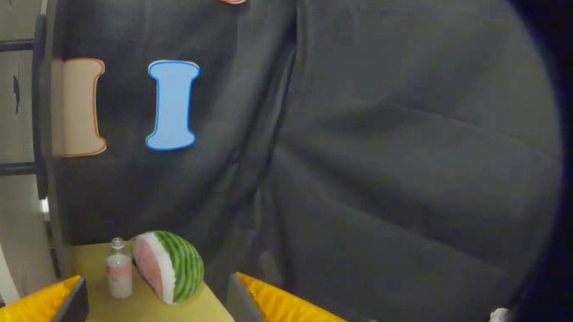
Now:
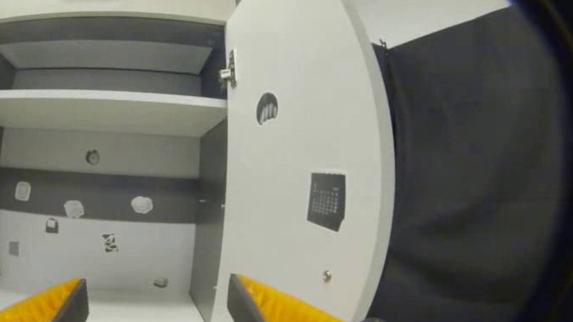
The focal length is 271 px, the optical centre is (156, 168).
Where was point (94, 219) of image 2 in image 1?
out of view
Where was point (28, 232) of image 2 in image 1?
out of view
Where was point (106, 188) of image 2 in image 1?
out of view
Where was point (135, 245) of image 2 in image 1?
out of view
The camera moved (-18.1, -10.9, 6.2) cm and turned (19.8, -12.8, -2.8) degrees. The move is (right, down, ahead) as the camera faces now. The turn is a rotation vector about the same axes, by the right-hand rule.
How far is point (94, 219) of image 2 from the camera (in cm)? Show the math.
In image 1: out of view, so can't triangulate
Depth ≈ 49.6 cm
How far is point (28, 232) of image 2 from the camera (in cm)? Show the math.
In image 1: out of view, so can't triangulate
Depth ≈ 47.7 cm
